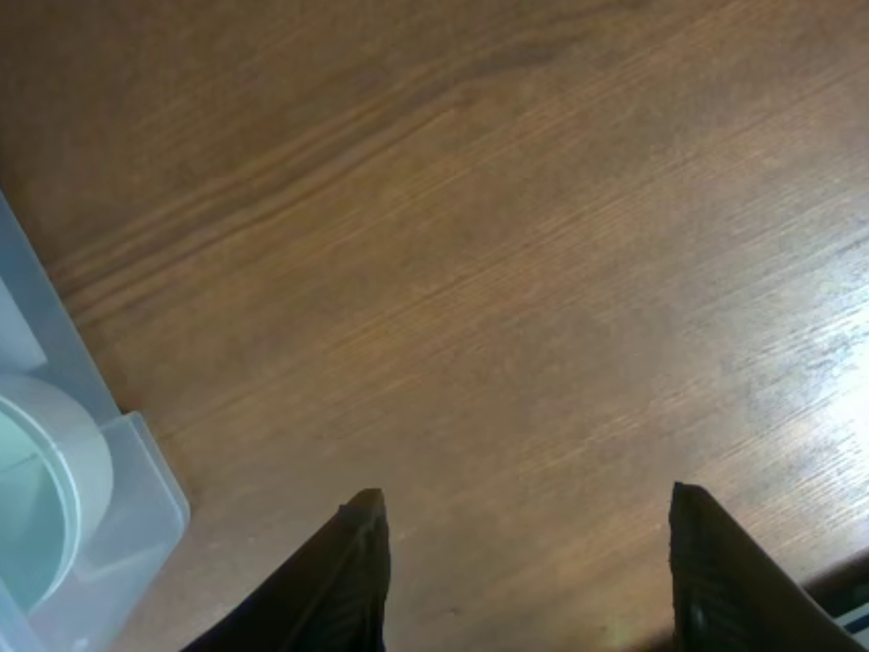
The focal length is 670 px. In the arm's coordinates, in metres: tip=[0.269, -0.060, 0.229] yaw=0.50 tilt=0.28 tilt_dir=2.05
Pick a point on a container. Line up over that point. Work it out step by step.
Container: at (25, 505)
Spot straight below the gripper: (512, 282)
Offset right in the picture ≈ -0.223 m
Offset up in the picture ≈ -0.100 m
Picture right, in the arm's axes = (cos(yaw), sin(yaw)) = (cos(0.50), sin(0.50)) = (0.878, 0.479)
Picture up, in the arm's axes = (-sin(yaw), cos(yaw)) = (-0.479, 0.878)
Move = offset right · picture right + offset up · picture up = -0.223 · (0.878, 0.479) + (-0.100) · (-0.479, 0.878) = (-0.148, -0.195) m
Goal = tip + move = (0.269, -0.060) + (-0.148, -0.195) = (0.121, -0.255) m
Length of the move = √((-0.148)² + (-0.195)²) = 0.245 m
Lined up to begin with (within 0.02 m)? 0.245 ≥ 0.02, so no
